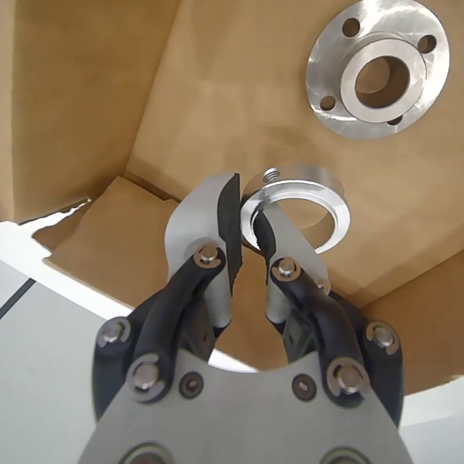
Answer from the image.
- How wide do my fingers need to spread to hold the flange at 381,80 in mm? No need to be exact.
- about 54 mm
- How far off is the flange at 381,80 from whoever took this picture in mm? No need to be exact.
- about 114 mm
